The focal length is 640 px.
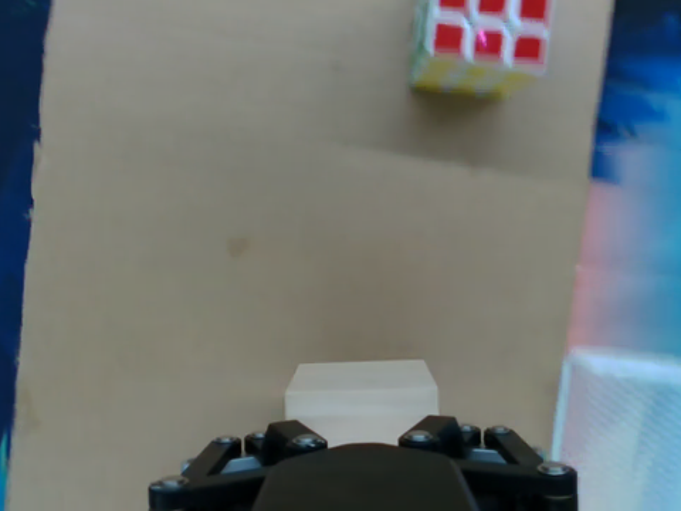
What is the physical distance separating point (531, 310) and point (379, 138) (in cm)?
12.1

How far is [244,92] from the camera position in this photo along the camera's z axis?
32.4 cm

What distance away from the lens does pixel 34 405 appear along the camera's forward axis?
323 mm

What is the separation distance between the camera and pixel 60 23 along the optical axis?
318 millimetres

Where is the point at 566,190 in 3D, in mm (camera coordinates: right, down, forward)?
(120, -34, 337)

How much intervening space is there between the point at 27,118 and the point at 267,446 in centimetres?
24.1

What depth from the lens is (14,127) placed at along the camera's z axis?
318 millimetres

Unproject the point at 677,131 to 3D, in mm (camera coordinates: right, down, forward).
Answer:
(182, -67, 341)

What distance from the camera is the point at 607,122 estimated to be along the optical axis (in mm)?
338

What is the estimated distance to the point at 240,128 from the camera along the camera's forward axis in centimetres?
32.4

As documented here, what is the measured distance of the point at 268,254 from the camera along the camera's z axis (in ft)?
1.072

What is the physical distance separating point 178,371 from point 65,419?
5.9 cm

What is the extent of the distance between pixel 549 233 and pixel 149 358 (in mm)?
216

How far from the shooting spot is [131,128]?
32.1cm

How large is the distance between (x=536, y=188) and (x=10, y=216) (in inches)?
10.43

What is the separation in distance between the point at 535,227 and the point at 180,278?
18.6cm

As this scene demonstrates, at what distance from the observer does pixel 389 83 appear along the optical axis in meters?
0.329

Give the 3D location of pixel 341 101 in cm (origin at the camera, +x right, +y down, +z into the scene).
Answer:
(0.0, -7.8, 32.8)

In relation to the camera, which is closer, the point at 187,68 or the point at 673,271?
the point at 187,68
